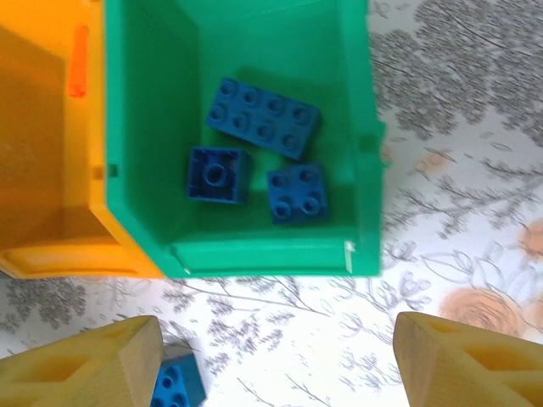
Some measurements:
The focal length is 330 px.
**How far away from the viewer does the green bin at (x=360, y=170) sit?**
0.122 meters

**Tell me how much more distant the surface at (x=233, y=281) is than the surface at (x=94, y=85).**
0.058 meters

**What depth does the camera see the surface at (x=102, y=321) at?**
0.244 meters

